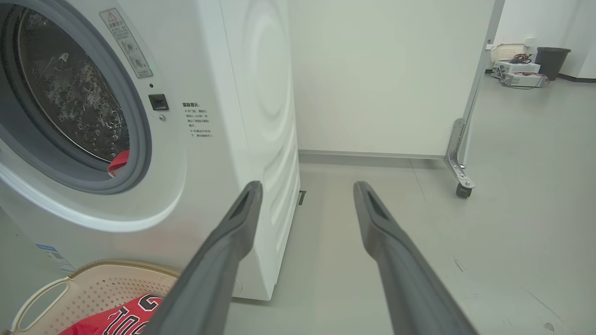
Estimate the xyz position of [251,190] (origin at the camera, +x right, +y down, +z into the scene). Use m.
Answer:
(-0.021, 0.010, 0.102)

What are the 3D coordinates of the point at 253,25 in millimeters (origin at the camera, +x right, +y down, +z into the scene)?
(-73, -230, 390)

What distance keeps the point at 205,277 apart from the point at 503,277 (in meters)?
0.78

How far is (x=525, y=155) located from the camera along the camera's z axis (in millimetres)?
1068

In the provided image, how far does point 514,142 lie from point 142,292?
1699 mm

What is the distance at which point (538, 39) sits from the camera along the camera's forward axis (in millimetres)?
2581

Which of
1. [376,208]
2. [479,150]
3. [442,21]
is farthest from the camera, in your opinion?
[479,150]

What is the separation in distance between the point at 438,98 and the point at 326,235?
2.087 ft

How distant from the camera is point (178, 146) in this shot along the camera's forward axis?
34.9 cm

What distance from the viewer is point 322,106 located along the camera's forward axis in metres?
0.92

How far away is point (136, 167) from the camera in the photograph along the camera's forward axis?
0.38 metres

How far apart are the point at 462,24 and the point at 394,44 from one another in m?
0.20

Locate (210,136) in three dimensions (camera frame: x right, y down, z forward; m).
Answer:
(-0.118, -0.042, 0.314)

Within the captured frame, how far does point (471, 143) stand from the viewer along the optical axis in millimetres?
1205

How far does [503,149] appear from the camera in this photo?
113.2 centimetres

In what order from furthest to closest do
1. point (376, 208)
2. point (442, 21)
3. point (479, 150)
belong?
1. point (479, 150)
2. point (442, 21)
3. point (376, 208)

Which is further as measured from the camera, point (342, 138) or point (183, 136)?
point (342, 138)

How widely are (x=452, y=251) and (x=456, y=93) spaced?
552mm

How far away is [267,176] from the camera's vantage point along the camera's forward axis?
19.31 inches

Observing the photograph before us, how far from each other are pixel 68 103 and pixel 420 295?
775mm

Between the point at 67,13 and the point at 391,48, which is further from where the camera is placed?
the point at 391,48

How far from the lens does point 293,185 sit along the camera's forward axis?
2.521 ft

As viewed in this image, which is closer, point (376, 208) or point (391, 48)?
point (376, 208)
